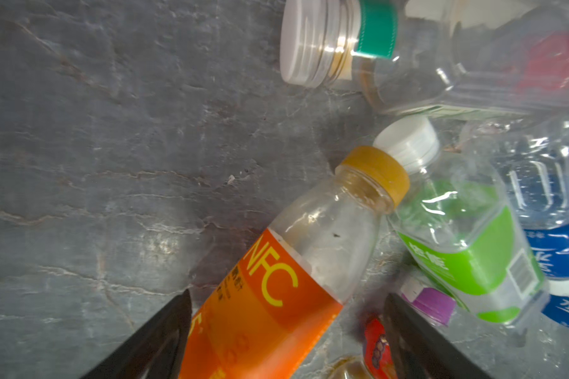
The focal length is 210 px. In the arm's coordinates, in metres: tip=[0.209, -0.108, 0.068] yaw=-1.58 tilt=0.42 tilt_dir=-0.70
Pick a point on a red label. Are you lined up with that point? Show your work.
Red label: pixel (264, 319)
Going straight down, the gripper lands at: (278, 306)
Gap right in the image ≈ -0.006 m
Gap up in the image ≈ -0.005 m
Image right, in the arm's axes = (cos(yaw), sin(yaw)) = (cos(-1.58), sin(-1.58)) = (-0.009, -1.000)
Image up, in the arm's axes = (-sin(yaw), cos(yaw)) = (1.000, -0.009)
Move = gap right × image right + gap up × image up = -0.006 × (-0.009, -1.000) + (-0.005) × (1.000, -0.009) = (-0.005, 0.006) m
Goal = tip + move = (0.209, -0.108) + (-0.005, 0.006) = (0.204, -0.102) m
Distance to move = √((-0.005)² + 0.006²) = 0.008 m
Lined up (within 0.02 m)? 0.008 < 0.02, so yes
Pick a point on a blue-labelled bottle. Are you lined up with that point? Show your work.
Blue-labelled bottle: pixel (531, 149)
Going straight down, the gripper lands at: (278, 306)
Gap right in the image ≈ 0.171 m
Gap up in the image ≈ 0.067 m
Image right, in the arm's axes = (cos(yaw), sin(yaw)) = (cos(-1.58), sin(-1.58)) = (-0.009, -1.000)
Image up, in the arm's axes = (-sin(yaw), cos(yaw)) = (1.000, -0.009)
Move = gap right × image right + gap up × image up = 0.171 × (-0.009, -1.000) + 0.067 × (1.000, -0.009) = (0.065, -0.172) m
Goal = tip + move = (0.209, -0.108) + (0.065, -0.172) = (0.274, -0.280) m
Distance to move = √(0.065² + (-0.172)²) = 0.184 m
Lined up (within 0.02 m)? 0.184 ≥ 0.02, so no
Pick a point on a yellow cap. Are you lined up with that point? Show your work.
Yellow cap: pixel (367, 158)
Going straight down, the gripper lands at: (278, 306)
Gap right in the image ≈ 0.057 m
Gap up in the image ≈ 0.062 m
Image right, in the arm's axes = (cos(yaw), sin(yaw)) = (cos(-1.58), sin(-1.58)) = (-0.009, -1.000)
Image up, in the arm's axes = (-sin(yaw), cos(yaw)) = (1.000, -0.009)
Move = gap right × image right + gap up × image up = 0.057 × (-0.009, -1.000) + 0.062 × (1.000, -0.009) = (0.061, -0.058) m
Goal = tip + move = (0.209, -0.108) + (0.061, -0.058) = (0.270, -0.166) m
Distance to move = √(0.061² + (-0.058)²) = 0.084 m
Lined up (within 0.02 m)? 0.084 ≥ 0.02, so no
